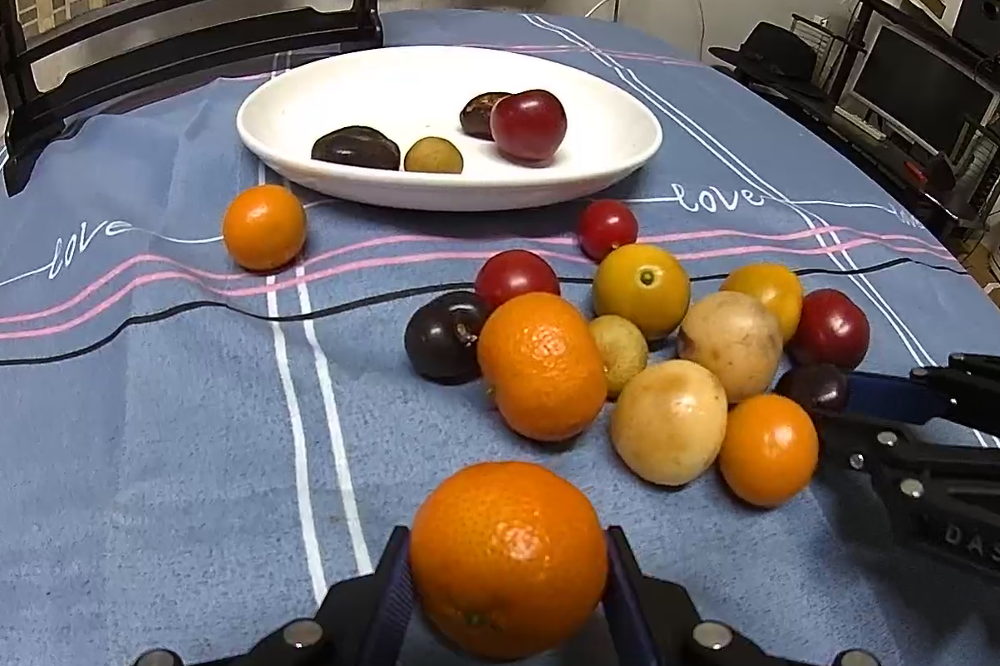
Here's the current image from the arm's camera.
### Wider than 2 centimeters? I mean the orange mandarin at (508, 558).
Yes

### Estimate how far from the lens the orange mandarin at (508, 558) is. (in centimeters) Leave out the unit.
9.4

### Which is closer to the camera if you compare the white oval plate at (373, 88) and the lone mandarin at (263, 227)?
lone mandarin

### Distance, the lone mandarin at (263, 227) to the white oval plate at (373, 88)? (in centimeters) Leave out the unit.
20.7

